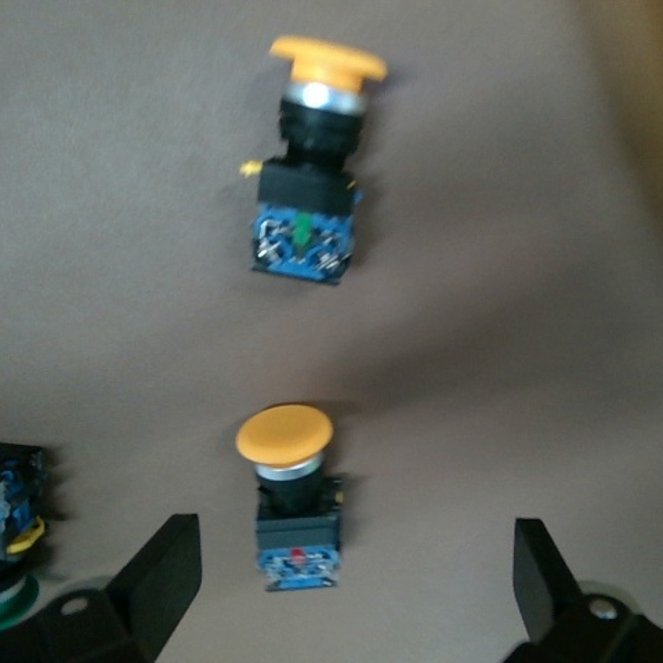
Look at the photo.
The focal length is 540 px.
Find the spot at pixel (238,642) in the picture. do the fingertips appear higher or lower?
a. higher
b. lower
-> a
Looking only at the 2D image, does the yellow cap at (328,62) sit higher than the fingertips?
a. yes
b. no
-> a
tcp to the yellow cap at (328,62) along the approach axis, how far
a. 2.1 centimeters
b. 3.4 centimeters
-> a
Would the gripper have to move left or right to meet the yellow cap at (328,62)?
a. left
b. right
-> a
